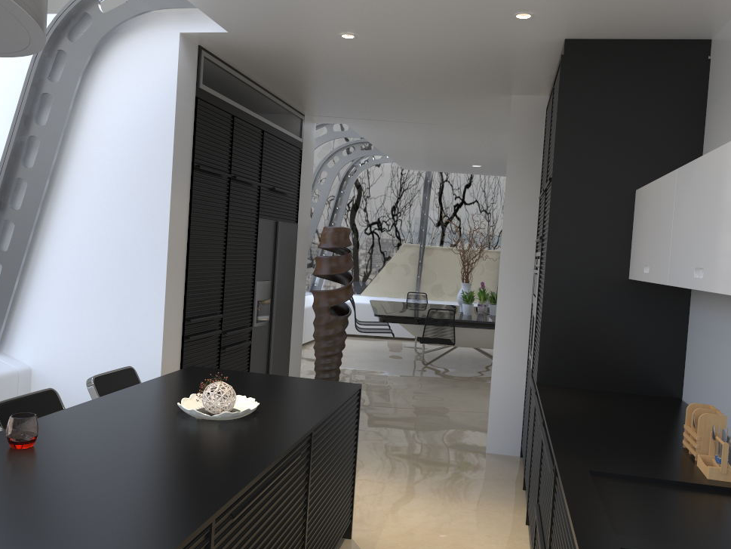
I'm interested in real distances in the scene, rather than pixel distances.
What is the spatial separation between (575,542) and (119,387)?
258cm

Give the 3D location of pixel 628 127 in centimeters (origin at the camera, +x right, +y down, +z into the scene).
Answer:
(152, -85, 385)

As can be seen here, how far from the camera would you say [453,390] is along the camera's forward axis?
7.92 meters

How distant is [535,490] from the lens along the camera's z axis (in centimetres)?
349

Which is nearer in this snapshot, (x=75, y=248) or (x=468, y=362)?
(x=75, y=248)

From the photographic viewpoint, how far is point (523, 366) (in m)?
5.39

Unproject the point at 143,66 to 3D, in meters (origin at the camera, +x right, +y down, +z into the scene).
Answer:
(-1.45, -1.36, 4.38)

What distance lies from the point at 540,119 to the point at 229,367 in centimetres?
319

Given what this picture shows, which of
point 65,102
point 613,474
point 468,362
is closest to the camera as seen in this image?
point 613,474

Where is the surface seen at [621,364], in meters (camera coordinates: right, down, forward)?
(1.49, 0.52, 3.89)

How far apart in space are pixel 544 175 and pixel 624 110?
1192 mm

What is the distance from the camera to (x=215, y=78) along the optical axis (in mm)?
5493

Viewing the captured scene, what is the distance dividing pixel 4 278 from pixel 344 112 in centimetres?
338

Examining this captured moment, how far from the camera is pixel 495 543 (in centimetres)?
374

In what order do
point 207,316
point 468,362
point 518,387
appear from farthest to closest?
1. point 468,362
2. point 518,387
3. point 207,316

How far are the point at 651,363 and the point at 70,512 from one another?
321 centimetres

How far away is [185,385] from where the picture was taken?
334cm

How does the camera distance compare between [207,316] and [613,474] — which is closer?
[613,474]

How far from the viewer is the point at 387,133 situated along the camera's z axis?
7.48 metres

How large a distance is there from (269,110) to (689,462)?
5204 mm

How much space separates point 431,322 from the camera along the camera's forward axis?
845 cm

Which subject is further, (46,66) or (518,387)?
(518,387)

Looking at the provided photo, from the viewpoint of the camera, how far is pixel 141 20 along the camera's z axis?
4377 millimetres
